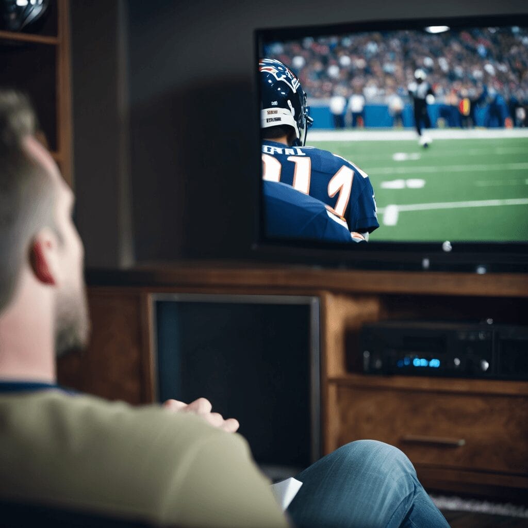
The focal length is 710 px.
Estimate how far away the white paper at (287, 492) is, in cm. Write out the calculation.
Opposite edges: (301, 481), (283, 510)
Actual size ~ 5.2 cm
Size in the image = sqrt((301 - 283)**2 + (510 - 481)**2) = 34 px
Depth = focal length * actual size / size in the image = 710 * 5.2 / 34 = 108.6 cm
